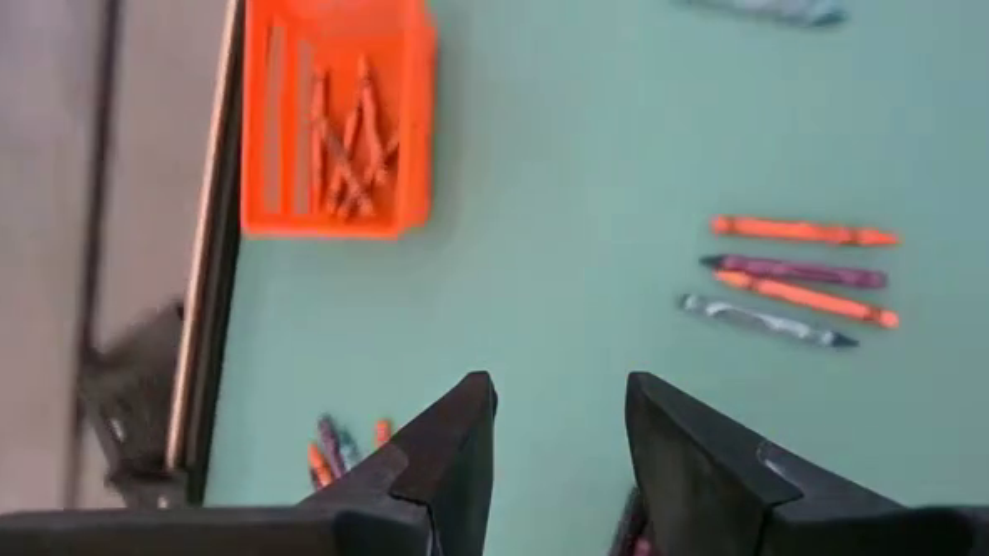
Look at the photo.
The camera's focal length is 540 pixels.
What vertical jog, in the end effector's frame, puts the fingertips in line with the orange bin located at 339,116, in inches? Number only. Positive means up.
2.0

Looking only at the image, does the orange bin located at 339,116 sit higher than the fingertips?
yes

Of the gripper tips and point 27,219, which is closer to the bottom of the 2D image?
the gripper tips

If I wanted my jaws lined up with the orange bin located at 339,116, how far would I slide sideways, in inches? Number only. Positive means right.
-5.0

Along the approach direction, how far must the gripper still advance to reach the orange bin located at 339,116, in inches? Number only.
11.7

